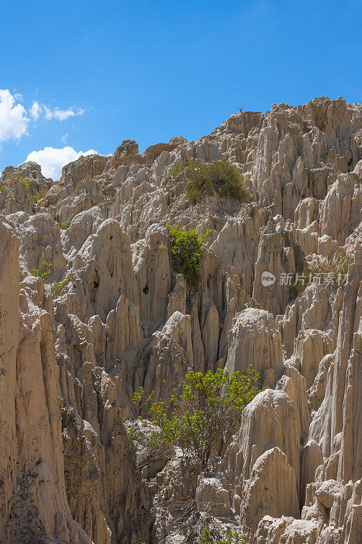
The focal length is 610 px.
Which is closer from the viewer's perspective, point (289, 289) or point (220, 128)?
point (289, 289)

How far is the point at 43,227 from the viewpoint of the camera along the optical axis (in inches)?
1183

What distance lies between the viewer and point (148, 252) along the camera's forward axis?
103ft

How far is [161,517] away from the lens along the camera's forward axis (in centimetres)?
1735

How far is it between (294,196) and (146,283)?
550 inches

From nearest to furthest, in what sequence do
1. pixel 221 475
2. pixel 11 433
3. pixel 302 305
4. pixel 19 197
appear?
pixel 11 433
pixel 221 475
pixel 302 305
pixel 19 197

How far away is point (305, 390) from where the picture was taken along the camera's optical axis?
66.7ft

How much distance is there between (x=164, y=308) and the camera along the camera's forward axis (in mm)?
29923

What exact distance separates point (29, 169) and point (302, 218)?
99.6ft

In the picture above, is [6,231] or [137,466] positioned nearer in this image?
[6,231]

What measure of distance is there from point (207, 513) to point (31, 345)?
7159 mm

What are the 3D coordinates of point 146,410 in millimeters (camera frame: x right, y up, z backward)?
(-1389, -5600, -24665)

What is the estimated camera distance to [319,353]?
24138 mm

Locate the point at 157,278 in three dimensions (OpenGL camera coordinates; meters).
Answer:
(-1.18, -0.34, -30.66)

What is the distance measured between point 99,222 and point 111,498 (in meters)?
17.9

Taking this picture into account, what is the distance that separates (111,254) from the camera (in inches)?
1164

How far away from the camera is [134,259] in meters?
31.5

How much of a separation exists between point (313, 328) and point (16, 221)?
15.8 metres

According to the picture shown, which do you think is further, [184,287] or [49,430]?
[184,287]

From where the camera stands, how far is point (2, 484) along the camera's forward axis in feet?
32.7

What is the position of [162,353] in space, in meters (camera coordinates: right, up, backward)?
(-0.79, -3.50, -26.06)

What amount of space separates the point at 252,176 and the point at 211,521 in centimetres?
3086

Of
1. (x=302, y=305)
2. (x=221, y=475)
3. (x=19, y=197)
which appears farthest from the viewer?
(x=19, y=197)
